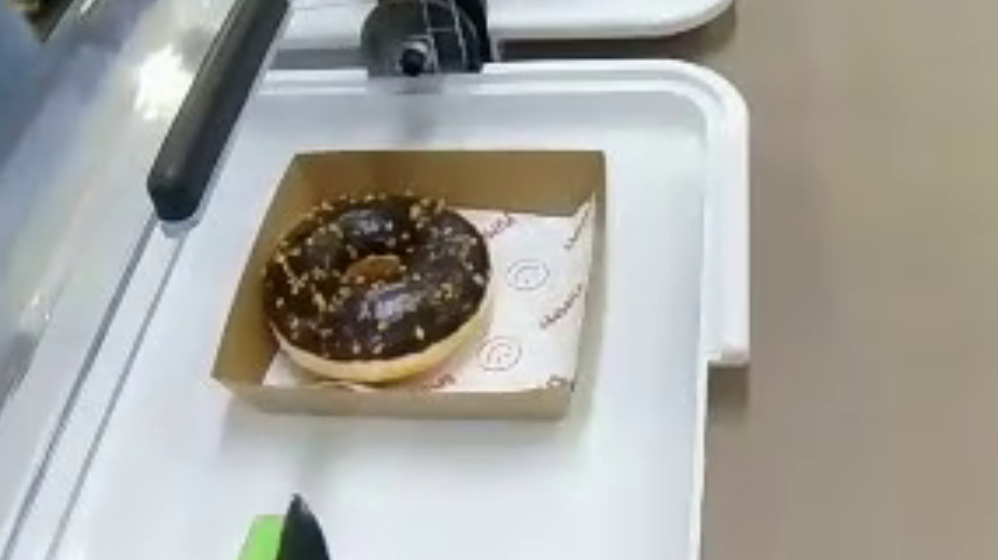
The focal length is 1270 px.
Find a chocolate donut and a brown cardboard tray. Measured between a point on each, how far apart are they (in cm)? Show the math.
Chocolate donut: pixel (372, 288), depth ≈ 48.9 cm
Brown cardboard tray: pixel (537, 183), depth ≈ 55.1 cm
Offset across the image ≈ 7.4 cm
Depth offset = 55.1 − 48.9 = 6.2 cm
Distance = √(offset across the image² + depth offset²) = √(7.4² + 6.2²) = 9.7 cm
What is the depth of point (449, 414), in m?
0.47
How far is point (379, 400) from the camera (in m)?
0.46
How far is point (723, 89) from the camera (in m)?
0.58
